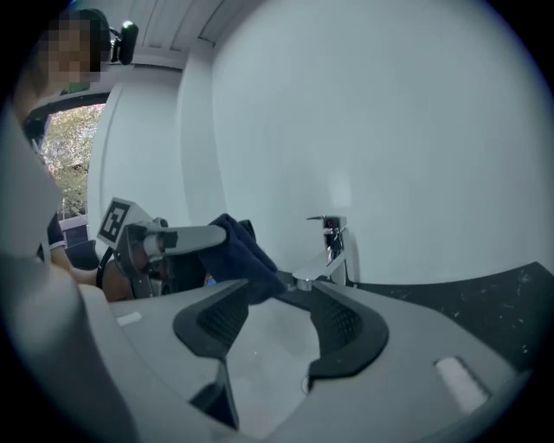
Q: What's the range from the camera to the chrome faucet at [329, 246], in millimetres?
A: 235
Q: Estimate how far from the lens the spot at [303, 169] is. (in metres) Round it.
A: 0.34
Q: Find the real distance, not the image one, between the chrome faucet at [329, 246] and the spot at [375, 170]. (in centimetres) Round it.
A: 18
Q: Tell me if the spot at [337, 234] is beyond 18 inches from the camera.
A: No.
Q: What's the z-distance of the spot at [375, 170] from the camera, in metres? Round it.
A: 0.22
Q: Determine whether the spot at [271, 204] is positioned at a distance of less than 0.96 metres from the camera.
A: Yes.
